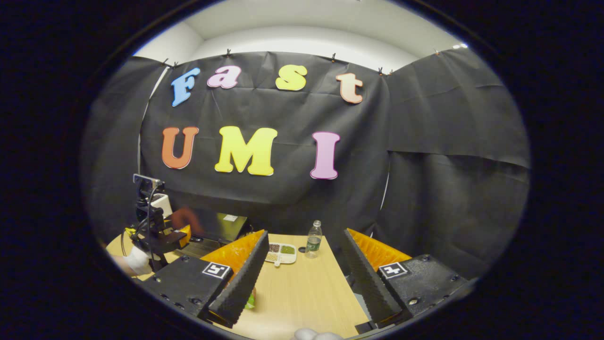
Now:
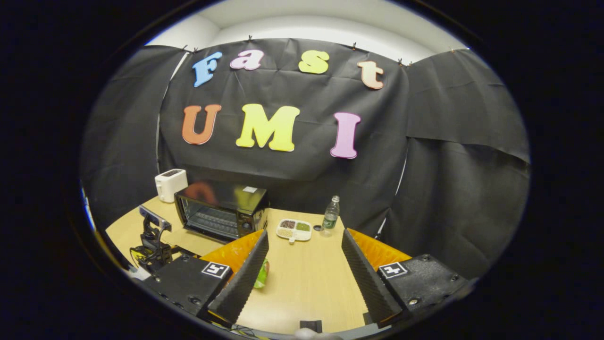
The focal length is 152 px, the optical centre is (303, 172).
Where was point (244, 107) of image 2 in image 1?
[221, 130]
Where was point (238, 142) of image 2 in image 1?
[216, 167]
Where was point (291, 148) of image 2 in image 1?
[271, 172]
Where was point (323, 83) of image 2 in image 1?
[301, 101]
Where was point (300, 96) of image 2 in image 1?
[277, 115]
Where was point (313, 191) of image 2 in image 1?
[295, 214]
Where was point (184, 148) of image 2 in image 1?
[164, 172]
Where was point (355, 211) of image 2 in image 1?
[340, 229]
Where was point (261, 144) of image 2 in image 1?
[240, 169]
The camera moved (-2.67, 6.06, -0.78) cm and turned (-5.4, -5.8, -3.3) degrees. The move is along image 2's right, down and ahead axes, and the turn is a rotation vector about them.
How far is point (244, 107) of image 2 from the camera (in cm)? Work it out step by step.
Match in image 1: (221, 130)
Lens distortion: too large to triangulate
Estimated depth ≈ 77.1 cm
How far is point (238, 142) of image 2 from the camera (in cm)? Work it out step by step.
Match in image 1: (216, 167)
Lens distortion: too large to triangulate
Estimated depth ≈ 81.7 cm
